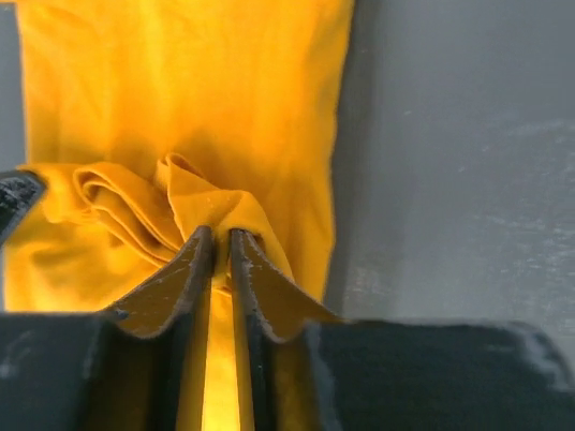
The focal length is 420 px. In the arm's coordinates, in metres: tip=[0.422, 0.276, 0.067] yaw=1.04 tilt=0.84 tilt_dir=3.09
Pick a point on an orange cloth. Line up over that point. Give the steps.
Orange cloth: at (185, 39)
Going straight down, the gripper lands at: (269, 208)
Offset right in the picture ~ -0.034 m
Offset up in the picture ~ 0.074 m
Picture right, in the arm's axes = (cos(yaw), sin(yaw)) = (cos(1.04), sin(1.04)) = (0.506, 0.862)
Picture up, in the arm's axes = (-sin(yaw), cos(yaw)) = (-0.862, 0.506)
Move = offset right * picture right + offset up * picture up = -0.034 * (0.506, 0.862) + 0.074 * (-0.862, 0.506) = (-0.081, 0.008) m
New position = tip + move = (0.422, 0.276) + (-0.081, 0.008) = (0.341, 0.284) m
Length of the move = sqrt((-0.081)**2 + 0.008**2) = 0.081 m
Lined up before the move (within 0.02 m)? 0.081 >= 0.02, so no
